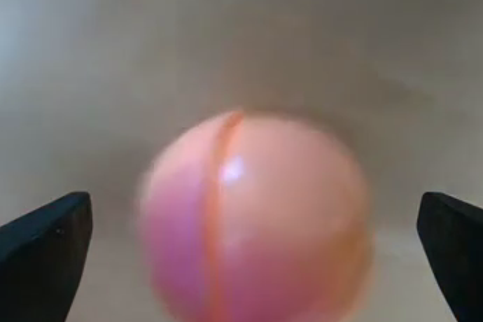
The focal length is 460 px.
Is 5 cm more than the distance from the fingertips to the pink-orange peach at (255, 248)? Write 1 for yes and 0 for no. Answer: 1
